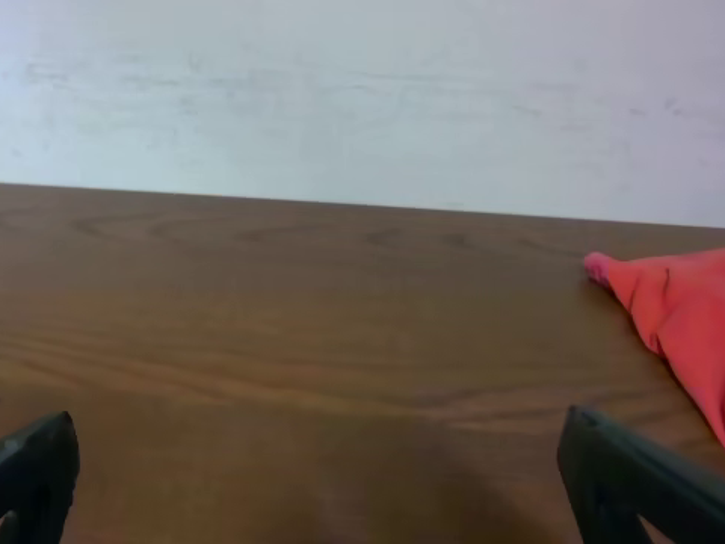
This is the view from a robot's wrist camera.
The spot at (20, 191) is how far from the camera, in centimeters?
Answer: Roughly 58.4 cm from the viewpoint.
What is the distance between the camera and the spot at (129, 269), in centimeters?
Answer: The spot at (129, 269) sits about 44.6 cm away.
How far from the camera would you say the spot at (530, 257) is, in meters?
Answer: Roughly 0.520 m from the viewpoint.
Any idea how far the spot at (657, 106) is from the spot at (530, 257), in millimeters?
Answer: About 210 mm.
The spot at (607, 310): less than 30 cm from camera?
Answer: No
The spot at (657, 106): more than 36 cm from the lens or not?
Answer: Yes
